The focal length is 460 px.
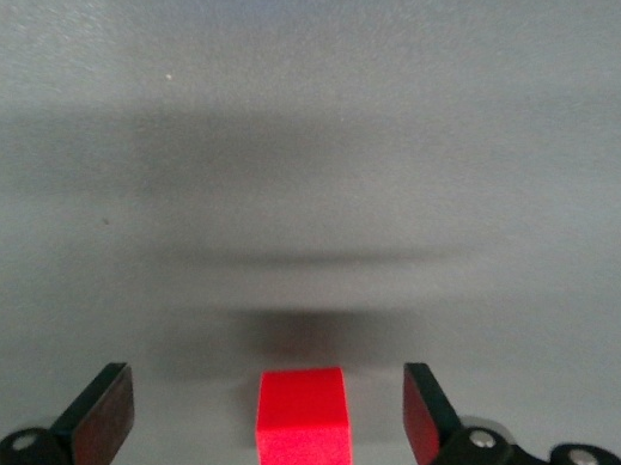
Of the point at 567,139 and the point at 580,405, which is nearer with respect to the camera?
the point at 567,139

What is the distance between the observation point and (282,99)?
163 mm

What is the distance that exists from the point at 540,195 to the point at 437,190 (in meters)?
0.040

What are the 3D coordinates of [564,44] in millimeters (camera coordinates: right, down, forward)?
(88, -65, 161)

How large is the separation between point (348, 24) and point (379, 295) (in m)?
0.104

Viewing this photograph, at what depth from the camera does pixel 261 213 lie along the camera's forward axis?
0.178m

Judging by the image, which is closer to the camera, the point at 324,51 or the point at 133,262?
the point at 324,51

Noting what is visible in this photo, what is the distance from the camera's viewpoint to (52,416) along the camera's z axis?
206 millimetres

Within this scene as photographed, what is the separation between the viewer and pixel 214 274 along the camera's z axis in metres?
0.186

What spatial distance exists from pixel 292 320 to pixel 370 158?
7.4 cm

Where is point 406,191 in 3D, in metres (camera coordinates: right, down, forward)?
(0.036, -0.016, 0.177)

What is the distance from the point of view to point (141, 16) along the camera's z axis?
15.1 cm

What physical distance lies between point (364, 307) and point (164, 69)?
120 mm

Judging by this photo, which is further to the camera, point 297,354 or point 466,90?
point 297,354

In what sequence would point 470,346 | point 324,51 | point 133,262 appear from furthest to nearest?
point 470,346
point 133,262
point 324,51

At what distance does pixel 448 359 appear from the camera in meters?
0.204

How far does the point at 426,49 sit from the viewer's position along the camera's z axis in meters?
0.159

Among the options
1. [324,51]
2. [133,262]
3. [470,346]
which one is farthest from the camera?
[470,346]

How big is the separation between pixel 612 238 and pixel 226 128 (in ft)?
0.513

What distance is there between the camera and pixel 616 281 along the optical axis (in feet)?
0.637

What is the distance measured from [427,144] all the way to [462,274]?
5.6 cm

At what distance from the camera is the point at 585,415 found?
218 mm

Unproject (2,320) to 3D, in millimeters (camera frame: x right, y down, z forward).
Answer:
(-130, 37, 189)
